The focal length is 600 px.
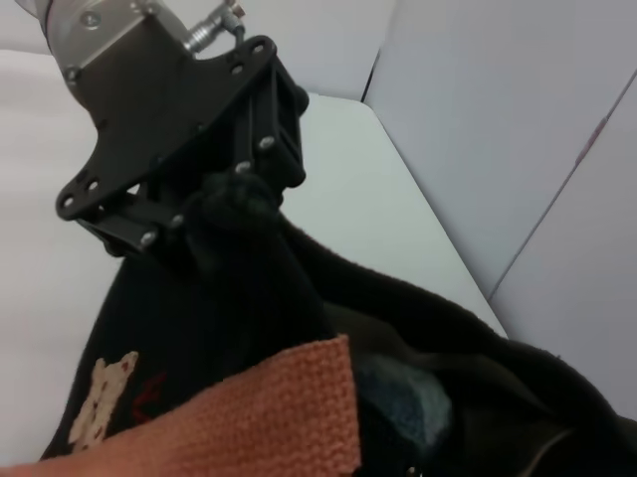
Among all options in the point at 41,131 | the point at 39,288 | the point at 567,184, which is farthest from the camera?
the point at 41,131

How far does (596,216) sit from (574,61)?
0.461 ft

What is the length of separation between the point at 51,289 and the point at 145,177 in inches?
13.78

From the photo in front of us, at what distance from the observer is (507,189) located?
615mm

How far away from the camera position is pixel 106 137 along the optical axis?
19.1cm

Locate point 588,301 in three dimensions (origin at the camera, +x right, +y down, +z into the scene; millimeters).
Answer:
(224, 53, 518)

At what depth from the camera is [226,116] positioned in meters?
0.17

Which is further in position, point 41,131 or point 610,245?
point 41,131

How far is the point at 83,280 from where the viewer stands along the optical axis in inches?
19.26

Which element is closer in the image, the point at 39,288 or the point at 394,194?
the point at 39,288

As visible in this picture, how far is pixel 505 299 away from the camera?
2.019 feet

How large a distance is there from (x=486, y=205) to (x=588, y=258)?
0.485 feet

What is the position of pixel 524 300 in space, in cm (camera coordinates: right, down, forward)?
(19.4, 5.9, 59.0)

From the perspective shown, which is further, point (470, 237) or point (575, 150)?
point (470, 237)

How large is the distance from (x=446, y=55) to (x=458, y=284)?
282mm

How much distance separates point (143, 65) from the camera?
21.3 centimetres

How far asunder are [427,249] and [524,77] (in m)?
0.20

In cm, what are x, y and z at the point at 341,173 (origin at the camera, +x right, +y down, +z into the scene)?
(2.1, -8.2, 73.6)

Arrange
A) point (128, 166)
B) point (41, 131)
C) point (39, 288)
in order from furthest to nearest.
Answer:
point (41, 131) > point (39, 288) > point (128, 166)

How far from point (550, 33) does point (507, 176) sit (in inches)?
5.48

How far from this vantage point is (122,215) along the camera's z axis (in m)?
0.17

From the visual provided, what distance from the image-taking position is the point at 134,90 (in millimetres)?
204

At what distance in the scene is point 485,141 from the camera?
0.65 meters
